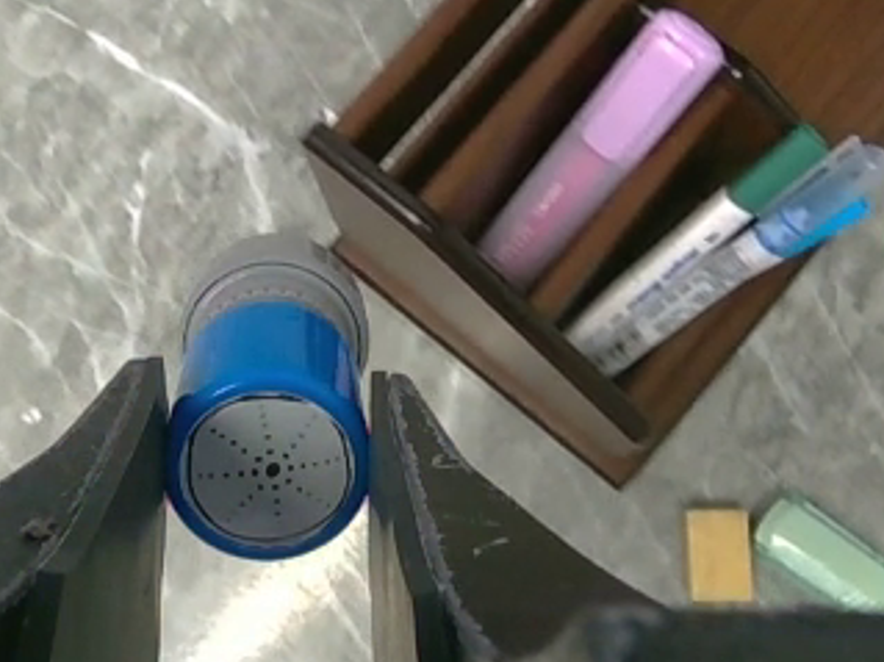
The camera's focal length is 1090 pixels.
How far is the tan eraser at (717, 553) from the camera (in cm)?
39.5
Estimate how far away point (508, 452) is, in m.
0.422
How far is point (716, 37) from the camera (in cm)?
33.5
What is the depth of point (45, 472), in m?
0.104
